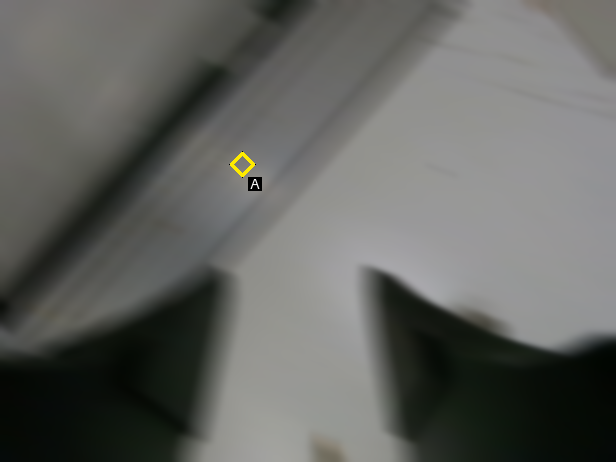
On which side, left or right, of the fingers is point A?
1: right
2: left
2: left
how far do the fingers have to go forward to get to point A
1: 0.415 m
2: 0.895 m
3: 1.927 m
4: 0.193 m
4: 0.193 m
